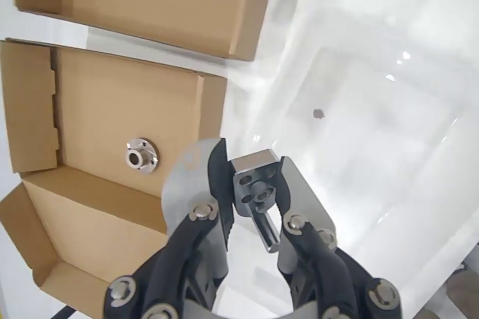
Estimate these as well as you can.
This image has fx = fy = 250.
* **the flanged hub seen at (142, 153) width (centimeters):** 4.9
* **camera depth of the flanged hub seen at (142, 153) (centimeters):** 35.4
